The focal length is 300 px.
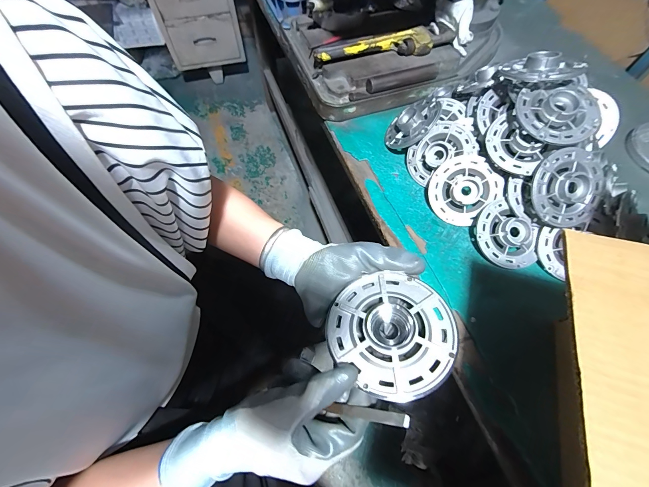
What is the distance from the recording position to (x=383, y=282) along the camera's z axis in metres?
0.288

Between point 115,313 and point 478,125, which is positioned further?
point 478,125

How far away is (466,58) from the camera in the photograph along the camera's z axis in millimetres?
641

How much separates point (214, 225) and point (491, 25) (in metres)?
0.752

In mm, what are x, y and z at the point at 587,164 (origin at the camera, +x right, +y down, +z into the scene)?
(377, -114, 428)

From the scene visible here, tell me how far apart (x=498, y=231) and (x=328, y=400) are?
14.95 inches

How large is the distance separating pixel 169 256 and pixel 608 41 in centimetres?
107.2

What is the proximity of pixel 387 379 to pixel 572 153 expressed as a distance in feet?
1.387

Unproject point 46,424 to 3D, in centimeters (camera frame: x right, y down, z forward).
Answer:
(-18.2, 11.9, 19.6)

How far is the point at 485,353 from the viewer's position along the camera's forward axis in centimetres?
40.3

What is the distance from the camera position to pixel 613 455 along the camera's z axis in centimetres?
17.4

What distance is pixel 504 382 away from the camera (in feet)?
1.257

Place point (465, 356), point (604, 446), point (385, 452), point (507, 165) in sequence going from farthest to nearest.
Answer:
point (385, 452)
point (507, 165)
point (465, 356)
point (604, 446)

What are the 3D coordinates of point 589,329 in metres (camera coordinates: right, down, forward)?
(0.188, 0.061, 0.212)

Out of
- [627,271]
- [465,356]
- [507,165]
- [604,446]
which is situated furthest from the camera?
[507,165]

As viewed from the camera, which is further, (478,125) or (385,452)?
(385,452)

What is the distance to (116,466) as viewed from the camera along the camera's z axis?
26.0cm

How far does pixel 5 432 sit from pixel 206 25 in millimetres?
1709

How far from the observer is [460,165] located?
482 mm

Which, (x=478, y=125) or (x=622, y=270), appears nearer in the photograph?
(x=622, y=270)

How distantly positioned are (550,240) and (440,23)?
501 mm

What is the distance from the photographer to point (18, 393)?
186mm

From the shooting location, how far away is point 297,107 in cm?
168.5
